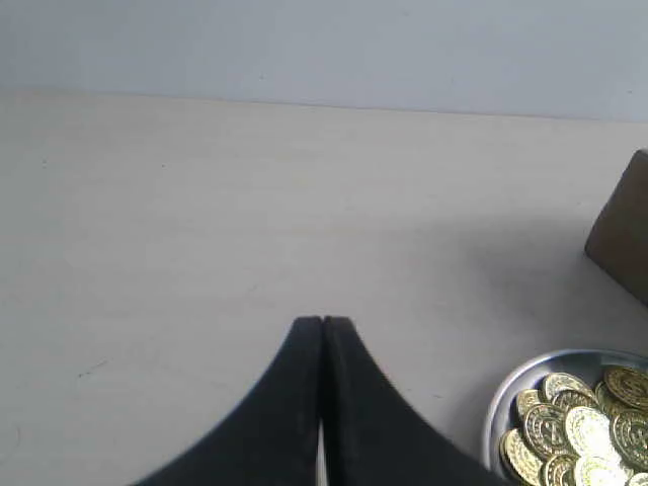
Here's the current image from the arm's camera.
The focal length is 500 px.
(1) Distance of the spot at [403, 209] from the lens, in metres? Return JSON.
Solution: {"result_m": 0.48}
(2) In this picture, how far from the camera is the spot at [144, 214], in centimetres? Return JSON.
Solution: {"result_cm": 43}
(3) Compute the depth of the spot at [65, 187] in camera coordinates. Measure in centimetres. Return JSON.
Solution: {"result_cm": 46}
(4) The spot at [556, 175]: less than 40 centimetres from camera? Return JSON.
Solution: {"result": false}
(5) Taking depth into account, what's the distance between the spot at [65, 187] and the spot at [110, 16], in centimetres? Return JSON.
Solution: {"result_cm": 24}
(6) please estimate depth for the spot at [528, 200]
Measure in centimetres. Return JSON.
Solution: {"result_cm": 51}
